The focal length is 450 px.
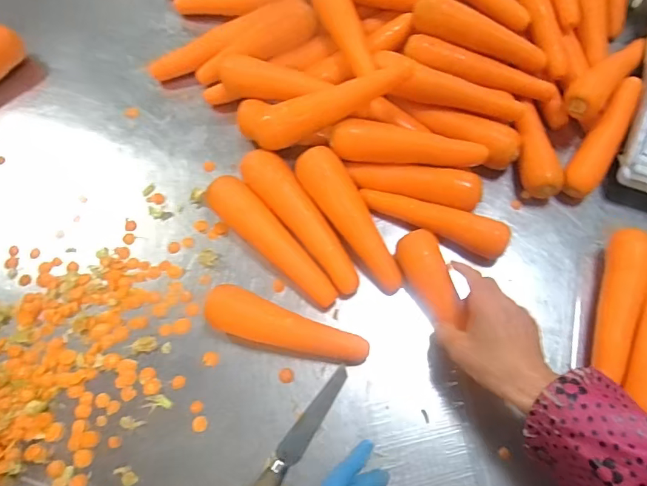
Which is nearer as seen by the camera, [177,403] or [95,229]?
[177,403]

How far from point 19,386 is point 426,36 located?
0.618 m

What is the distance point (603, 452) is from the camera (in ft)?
1.021

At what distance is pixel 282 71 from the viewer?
0.593 meters

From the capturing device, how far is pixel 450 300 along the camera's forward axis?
0.479m

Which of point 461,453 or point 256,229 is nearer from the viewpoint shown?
point 461,453

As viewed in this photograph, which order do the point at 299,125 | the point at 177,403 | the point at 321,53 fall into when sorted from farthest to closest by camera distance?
the point at 321,53 → the point at 299,125 → the point at 177,403

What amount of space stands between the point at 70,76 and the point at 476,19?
561 mm

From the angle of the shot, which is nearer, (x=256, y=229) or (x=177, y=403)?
(x=177, y=403)

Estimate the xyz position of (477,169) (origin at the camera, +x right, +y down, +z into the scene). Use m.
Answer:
(0.207, -0.097, 0.584)

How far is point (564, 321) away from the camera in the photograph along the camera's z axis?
49.0 cm

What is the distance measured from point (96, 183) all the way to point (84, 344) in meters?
0.202

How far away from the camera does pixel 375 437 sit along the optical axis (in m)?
0.455

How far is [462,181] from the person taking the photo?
0.534 metres

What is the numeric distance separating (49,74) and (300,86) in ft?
1.195

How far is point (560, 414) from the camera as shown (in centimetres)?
33.6

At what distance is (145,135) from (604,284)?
603mm

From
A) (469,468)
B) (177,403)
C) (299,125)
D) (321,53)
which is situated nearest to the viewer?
(469,468)

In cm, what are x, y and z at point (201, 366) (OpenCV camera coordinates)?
(-13.1, 13.6, 49.9)

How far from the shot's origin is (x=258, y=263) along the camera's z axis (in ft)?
1.763

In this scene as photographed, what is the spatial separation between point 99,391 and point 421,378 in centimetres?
34.3

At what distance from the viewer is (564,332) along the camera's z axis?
1.590 ft

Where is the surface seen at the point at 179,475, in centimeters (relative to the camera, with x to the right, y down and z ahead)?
(-14.2, 23.4, 45.6)
